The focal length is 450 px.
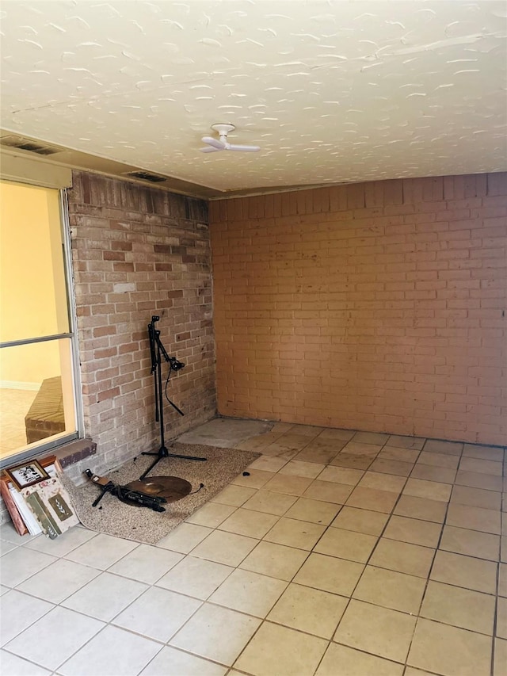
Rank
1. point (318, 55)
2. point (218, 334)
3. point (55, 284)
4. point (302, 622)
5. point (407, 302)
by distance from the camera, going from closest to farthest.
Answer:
1. point (318, 55)
2. point (302, 622)
3. point (55, 284)
4. point (407, 302)
5. point (218, 334)

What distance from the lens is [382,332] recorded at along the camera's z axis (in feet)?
14.8

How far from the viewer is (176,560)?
2.64 meters

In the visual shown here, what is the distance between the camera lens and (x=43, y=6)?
1.34 meters

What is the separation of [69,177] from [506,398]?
4.15 metres

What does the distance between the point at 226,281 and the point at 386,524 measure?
10.3 feet

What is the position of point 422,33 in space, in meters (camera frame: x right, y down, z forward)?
(0.58, -1.04, 1.56)

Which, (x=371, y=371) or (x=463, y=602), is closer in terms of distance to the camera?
(x=463, y=602)

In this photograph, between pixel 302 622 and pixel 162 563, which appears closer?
pixel 302 622

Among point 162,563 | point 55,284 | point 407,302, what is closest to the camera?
point 162,563

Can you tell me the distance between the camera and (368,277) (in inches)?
178

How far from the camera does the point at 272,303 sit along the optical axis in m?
4.99

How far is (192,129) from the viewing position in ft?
8.25

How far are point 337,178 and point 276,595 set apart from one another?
3.29 meters

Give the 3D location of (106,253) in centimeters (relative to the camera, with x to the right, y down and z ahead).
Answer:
(-123, -70, 380)

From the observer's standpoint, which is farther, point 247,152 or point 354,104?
point 247,152

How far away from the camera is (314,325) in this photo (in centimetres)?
481

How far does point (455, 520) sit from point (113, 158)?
131 inches

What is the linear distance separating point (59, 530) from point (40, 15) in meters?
2.81

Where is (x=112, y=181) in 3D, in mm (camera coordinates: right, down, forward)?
(-1195, -1326, 3842)

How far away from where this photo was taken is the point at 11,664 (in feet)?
6.38

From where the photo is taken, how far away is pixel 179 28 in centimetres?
148

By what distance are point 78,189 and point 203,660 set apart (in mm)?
3218
